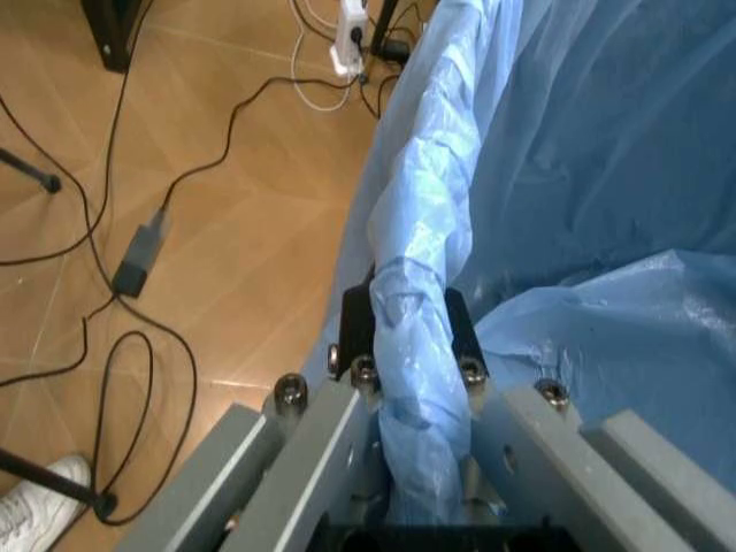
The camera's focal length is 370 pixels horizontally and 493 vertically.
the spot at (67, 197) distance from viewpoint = 35 in
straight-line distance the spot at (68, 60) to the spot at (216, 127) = 17 in
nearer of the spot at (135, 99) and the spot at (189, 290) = the spot at (189, 290)
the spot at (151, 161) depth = 38 in
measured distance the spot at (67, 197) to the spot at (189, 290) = 14 in
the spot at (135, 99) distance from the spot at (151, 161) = 7 in
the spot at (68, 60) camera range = 40 in
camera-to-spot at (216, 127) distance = 41 in
